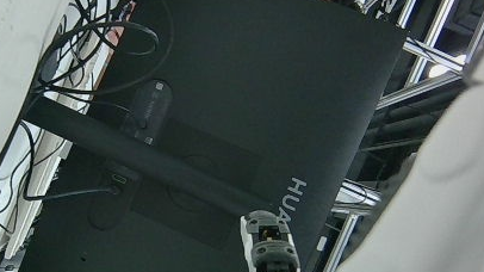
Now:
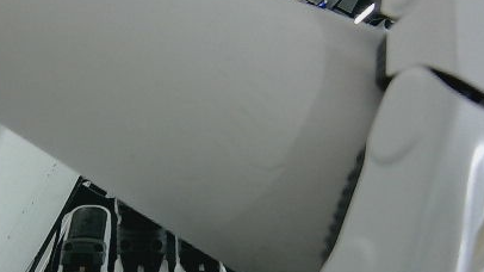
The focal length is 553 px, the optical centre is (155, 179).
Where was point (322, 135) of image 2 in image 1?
out of view
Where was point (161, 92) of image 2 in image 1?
out of view
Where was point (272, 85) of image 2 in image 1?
out of view
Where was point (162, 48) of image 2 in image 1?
out of view
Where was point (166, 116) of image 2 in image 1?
out of view
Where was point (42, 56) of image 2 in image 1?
out of view
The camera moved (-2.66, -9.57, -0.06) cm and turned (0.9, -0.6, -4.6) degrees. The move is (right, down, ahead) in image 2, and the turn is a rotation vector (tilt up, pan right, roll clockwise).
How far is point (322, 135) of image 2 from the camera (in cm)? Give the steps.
Same point in image 1: out of view, so can't triangulate
Estimated depth ≈ 10.7 cm
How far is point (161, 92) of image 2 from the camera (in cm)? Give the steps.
Same point in image 1: out of view, so can't triangulate
Estimated depth ≈ 11.7 cm
